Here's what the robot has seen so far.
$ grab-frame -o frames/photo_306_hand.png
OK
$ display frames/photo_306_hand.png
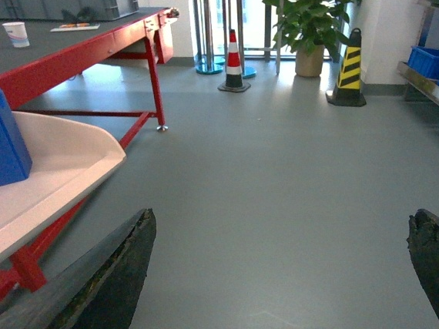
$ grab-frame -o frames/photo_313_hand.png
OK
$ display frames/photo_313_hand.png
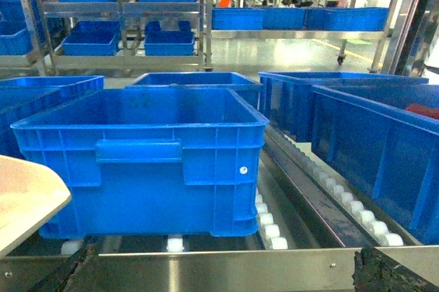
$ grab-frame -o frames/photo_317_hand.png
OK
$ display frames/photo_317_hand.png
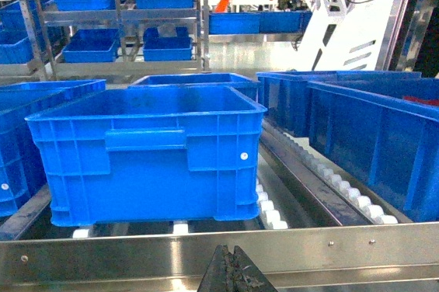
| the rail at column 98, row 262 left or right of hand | left |
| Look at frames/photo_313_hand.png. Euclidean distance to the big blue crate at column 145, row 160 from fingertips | 293mm |
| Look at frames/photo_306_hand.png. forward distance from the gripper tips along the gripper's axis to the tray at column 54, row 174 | 160mm |
